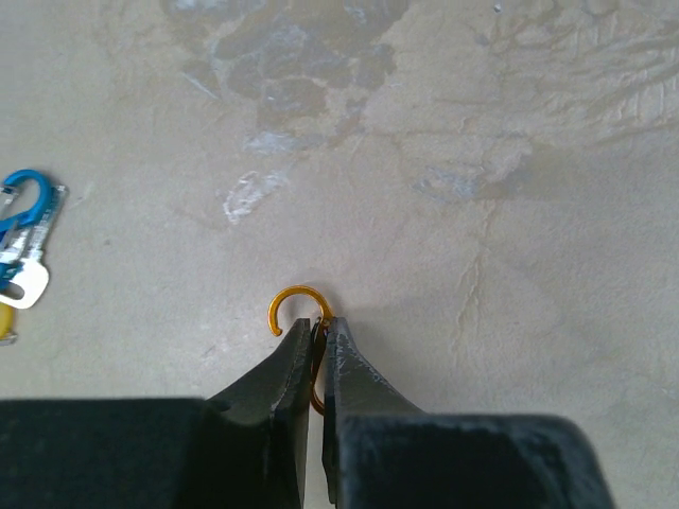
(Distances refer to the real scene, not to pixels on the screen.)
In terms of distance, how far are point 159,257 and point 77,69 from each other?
0.090m

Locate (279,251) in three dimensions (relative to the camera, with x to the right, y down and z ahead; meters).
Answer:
(-0.026, -0.002, 0.162)

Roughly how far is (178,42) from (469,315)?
0.531 feet

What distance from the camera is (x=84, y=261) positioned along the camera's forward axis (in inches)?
6.67

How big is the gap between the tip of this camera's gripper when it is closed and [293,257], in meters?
0.031

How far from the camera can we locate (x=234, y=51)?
16.8cm

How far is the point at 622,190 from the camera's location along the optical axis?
0.151 m

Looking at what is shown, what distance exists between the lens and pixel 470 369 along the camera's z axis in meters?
0.152

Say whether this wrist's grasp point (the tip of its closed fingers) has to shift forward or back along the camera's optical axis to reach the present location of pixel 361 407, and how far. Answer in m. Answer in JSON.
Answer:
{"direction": "back", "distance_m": 0.116}

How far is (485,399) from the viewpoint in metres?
0.151

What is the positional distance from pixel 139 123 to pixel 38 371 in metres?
0.111

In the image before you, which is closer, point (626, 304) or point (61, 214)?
point (626, 304)

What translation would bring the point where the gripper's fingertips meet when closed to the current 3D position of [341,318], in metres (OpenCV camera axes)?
(0.007, -0.003, 0.001)

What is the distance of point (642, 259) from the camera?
0.149 m

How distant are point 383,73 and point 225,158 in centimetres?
7.1

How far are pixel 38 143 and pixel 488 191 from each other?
0.188 meters

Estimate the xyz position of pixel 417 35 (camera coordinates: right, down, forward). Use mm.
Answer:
(29, -88, 161)

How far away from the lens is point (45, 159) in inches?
6.84

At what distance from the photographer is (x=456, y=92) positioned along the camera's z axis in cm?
15.8

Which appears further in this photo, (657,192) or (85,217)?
(85,217)

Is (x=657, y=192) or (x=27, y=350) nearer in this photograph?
(x=657, y=192)

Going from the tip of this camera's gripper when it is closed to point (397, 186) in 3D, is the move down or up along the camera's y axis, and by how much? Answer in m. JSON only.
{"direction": "up", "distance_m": 0.053}

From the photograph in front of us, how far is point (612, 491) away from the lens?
14.5 centimetres

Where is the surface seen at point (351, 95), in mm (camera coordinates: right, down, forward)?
(3, -64, 163)

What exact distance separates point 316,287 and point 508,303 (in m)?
0.072
